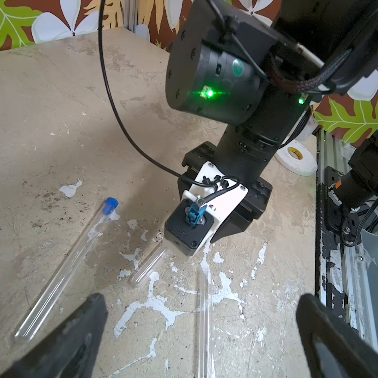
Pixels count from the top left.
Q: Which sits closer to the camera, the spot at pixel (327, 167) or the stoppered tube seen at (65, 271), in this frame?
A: Going with the stoppered tube seen at (65, 271).
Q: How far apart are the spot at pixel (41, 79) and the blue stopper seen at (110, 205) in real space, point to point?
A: I'd say 31.5 centimeters.
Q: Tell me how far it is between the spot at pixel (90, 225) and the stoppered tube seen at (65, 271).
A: It's about 5.7 centimeters.
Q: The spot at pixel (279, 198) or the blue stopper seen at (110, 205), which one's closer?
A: The nearer one is the blue stopper seen at (110, 205).
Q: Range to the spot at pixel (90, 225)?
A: Maybe 28.2 centimeters.
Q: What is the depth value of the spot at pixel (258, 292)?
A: It's about 28.7 centimeters away.
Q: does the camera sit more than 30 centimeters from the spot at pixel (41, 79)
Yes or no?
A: Yes.
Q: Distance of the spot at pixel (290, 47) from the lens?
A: Roughly 14.0 centimeters from the viewpoint.
